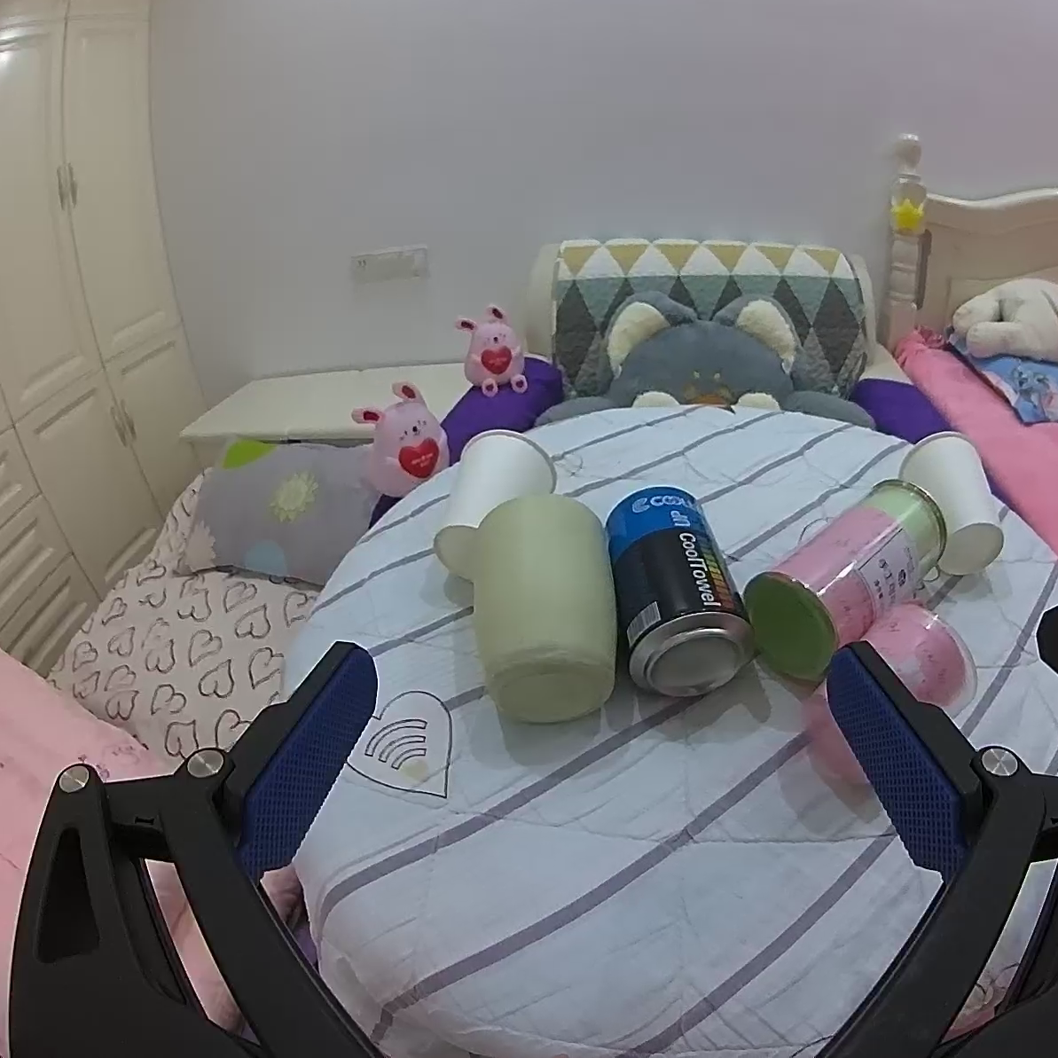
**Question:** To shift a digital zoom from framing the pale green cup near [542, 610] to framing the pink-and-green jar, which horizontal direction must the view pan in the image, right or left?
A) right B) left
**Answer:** A

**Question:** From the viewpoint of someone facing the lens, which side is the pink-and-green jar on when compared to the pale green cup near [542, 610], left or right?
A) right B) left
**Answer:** B

